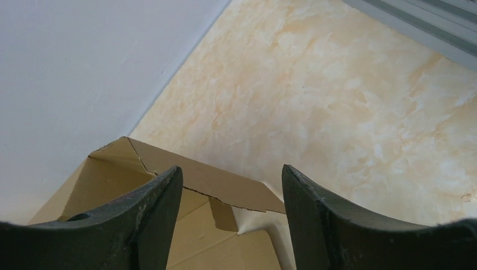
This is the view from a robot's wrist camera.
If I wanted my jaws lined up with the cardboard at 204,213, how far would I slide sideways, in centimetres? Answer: Left 4.6 cm.
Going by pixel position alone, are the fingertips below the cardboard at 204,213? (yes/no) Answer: No.
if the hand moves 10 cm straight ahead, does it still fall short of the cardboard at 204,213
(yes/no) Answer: No.
